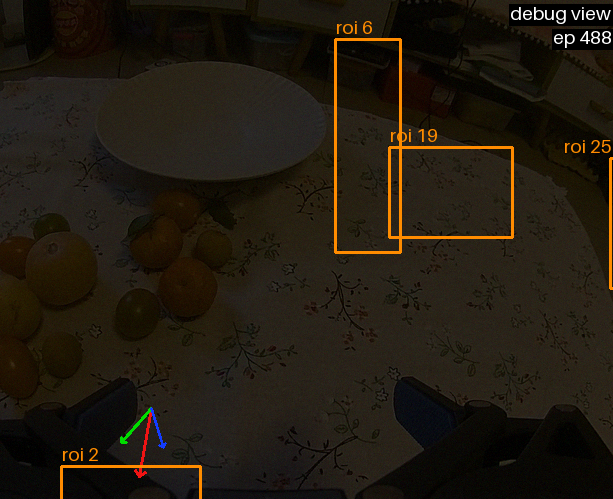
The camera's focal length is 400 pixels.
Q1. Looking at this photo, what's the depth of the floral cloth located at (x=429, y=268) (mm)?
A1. 314 mm

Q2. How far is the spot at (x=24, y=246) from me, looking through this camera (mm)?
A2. 231 mm

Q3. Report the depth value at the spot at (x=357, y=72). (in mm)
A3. 1137 mm

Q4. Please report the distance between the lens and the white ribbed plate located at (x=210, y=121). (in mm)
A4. 381 mm

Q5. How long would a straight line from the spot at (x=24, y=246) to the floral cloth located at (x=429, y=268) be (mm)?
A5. 312 mm

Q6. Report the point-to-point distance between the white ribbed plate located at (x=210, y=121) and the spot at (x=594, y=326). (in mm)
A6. 440 mm

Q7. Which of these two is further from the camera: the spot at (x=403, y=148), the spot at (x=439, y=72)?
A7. The spot at (x=439, y=72)

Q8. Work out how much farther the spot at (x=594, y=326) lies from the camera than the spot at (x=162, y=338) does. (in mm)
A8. 81 mm

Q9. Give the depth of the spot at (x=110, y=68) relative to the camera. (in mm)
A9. 1061 mm

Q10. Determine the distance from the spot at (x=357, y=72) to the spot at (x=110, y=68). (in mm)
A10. 774 mm

